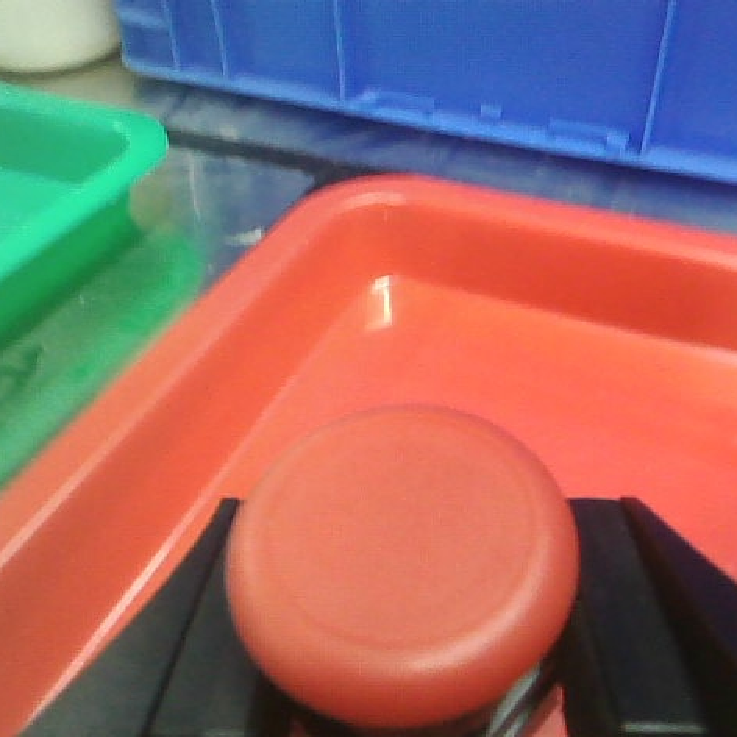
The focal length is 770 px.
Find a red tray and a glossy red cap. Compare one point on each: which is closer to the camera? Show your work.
Red tray: at (400, 313), depth ~ 25.9 cm
Glossy red cap: at (403, 562), depth ~ 8.2 cm
Comparison: 8.2 < 25.9
Closer: glossy red cap
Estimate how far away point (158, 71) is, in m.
0.39
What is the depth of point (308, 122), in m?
0.37
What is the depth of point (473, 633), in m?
0.08
